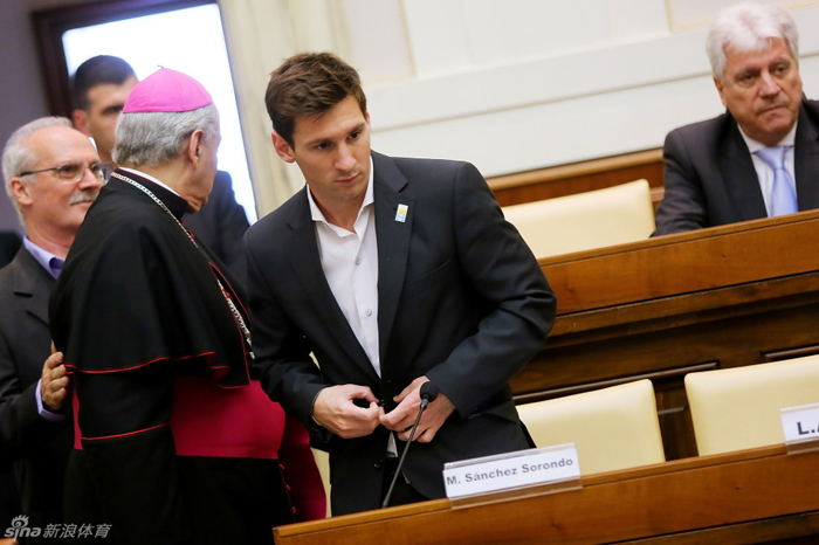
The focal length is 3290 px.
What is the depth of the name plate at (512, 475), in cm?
522.4
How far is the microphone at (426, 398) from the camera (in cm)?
542.1
